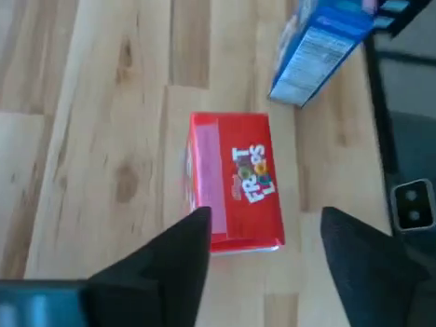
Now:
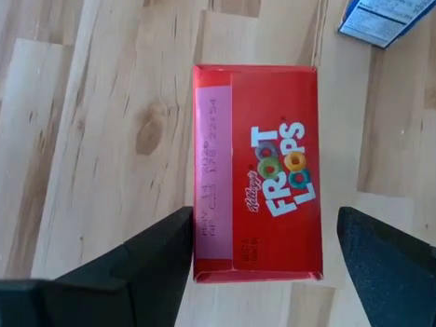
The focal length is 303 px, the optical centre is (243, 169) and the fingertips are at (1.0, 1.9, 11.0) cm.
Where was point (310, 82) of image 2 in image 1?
[264, 121]
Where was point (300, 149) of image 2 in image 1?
[263, 161]
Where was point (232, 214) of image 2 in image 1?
[224, 202]
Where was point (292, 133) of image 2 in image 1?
[257, 151]
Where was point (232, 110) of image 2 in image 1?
[219, 137]
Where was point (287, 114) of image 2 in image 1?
[253, 139]
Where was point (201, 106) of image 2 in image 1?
[198, 137]
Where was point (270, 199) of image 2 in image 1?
[248, 192]
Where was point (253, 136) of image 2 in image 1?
[234, 153]
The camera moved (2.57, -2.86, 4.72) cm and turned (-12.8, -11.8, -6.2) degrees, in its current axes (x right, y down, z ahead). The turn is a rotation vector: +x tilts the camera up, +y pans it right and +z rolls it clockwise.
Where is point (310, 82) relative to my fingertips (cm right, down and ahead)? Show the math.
In image 1: (264, 121)
Lens distortion: small
With the camera's turn undone = (264, 121) rotated by (12.8, 11.8, 6.2) degrees = (342, 51)
Parallax in x = 342 - 310 = 32 px
Pixels from centre = 342 - 243 = 99 px
Depth = (focal length × move right - pixels from centre × move ahead) / parallax = (303 × 2.57 - 99 × 4.72) / 32 = (778.71 - 467.28) / 32 = 311.43 / 32 = 9.7 cm
Right of the camera = (x - centre x) × depth / focal length = (310 - 243) × 9.7 / 303 = 2.1 cm
Down from the camera = (y - centre y) × depth / focal length = (82 - 169) × 9.7 / 303 = -2.8 cm
Offset = (right, down, depth) - fingertips = (2.1, -2.8, 9.7) - (1.0, 1.9, 11.0) = (1.1, -4.7, -1.3) cm
If I closed now, would that point be between the fingertips? no
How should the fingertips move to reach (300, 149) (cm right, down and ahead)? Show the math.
In image 1: (263, 161)
Lens distortion: small
With the camera's turn undone = (263, 161) rotated by (12.8, 11.8, 6.2) degrees = (334, 96)
Parallax in y = 96 - 149 = -53 px
Pixels from centre = 96 - 169 = -73 px
Depth = (focal length × move down - pixels from centre × move ahead) / parallax = (303 × (-2.86) - (-73) × 4.72) / (-53) = (-866.58 - (-344.56)) / (-53) = -522.02 / (-53) = 9.8 cm
Right of the camera = (x - centre x) × depth / focal length = (300 - 243) × 9.8 / 303 = 1.8 cm
Down from the camera = (y - centre y) × depth / focal length = (149 - 169) × 9.8 / 303 = -0.6 cm
Offset = (right, down, depth) - fingertips = (1.8, -0.6, 9.8) - (1.0, 1.9, 11.0) = (0.8, -2.5, -1.2) cm
If I closed now, would that point be between the fingertips? no
